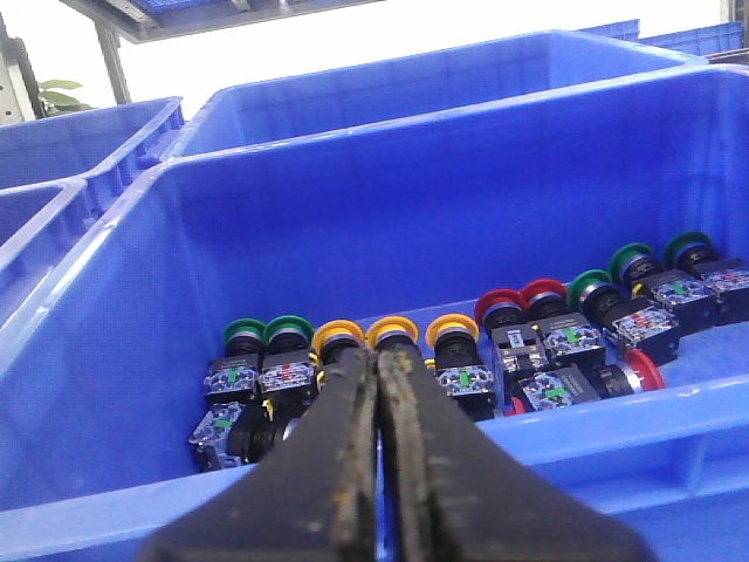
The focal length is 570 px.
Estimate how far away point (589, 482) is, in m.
0.150
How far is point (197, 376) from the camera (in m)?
0.386
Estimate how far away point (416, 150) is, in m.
0.418
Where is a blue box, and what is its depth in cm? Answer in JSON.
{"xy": [276, 110], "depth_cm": 71.8}
